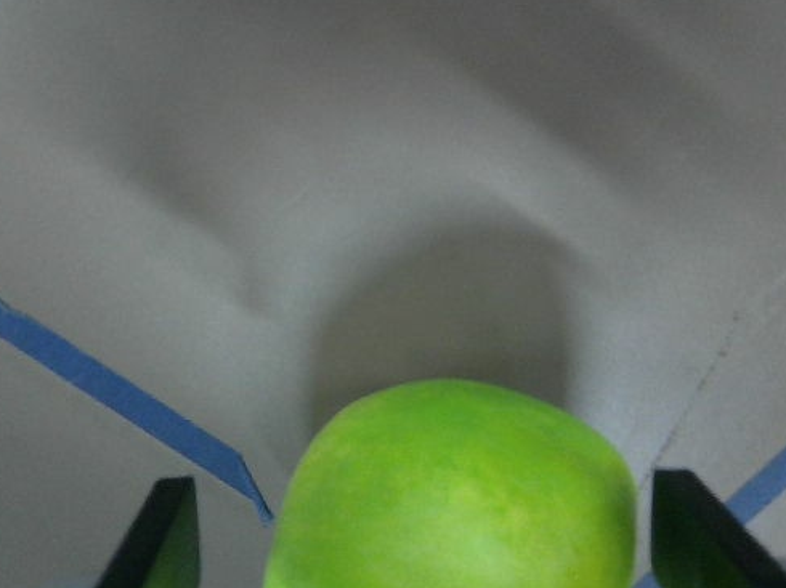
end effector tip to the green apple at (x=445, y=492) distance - 1.0 centimeters
